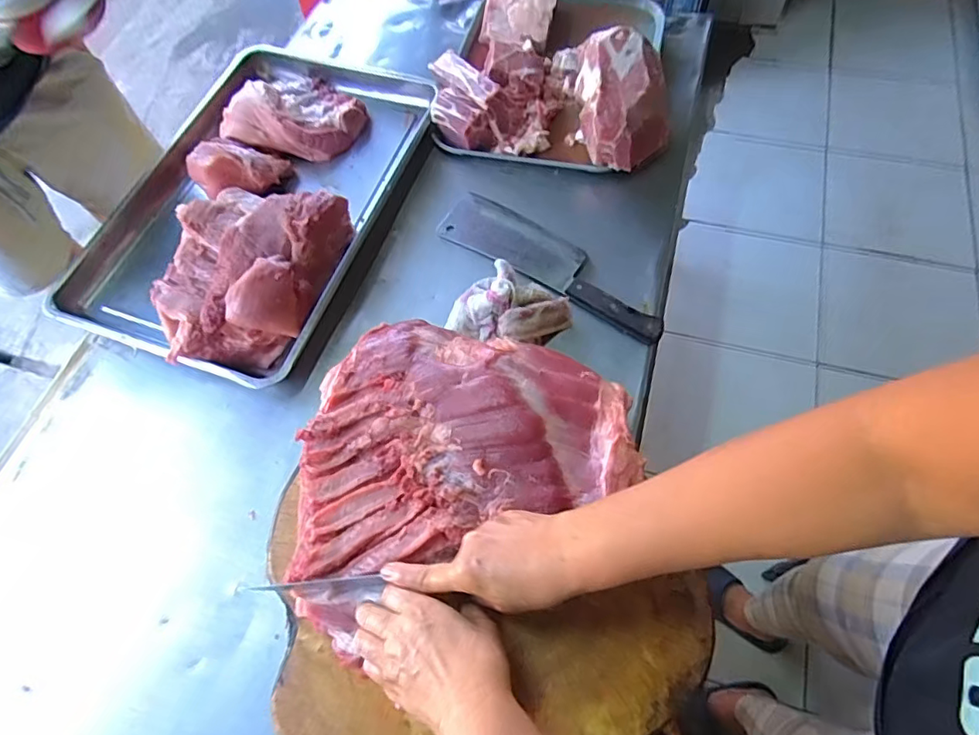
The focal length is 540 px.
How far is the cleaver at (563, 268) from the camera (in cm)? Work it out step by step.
Opposite edges: (450, 210), (662, 321)
True span ≈ 33.8 cm
Apparent span = √((662 − 450)² + (321 − 210)²) = 239 px
Distance = focal length × true span ÷ apparent span = 540 × 33.8 ÷ 239 = 76.4 cm
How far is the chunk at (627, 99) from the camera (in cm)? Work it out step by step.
Opposite edges: (619, 26), (623, 171)
True span ≈ 22.3 cm
Apparent span = √((623 − 619)² + (171 − 26)²) = 145 px
Distance = focal length × true span ÷ apparent span = 540 × 22.3 ÷ 145 = 83.0 cm
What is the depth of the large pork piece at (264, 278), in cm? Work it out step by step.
Opposite edges: (154, 282), (328, 281)
True span ≈ 24.0 cm
Apparent span = √((328 − 154)² + (282 − 281)²) = 174 px
Distance = focal length × true span ÷ apparent span = 540 × 24.0 ÷ 174 = 74.5 cm
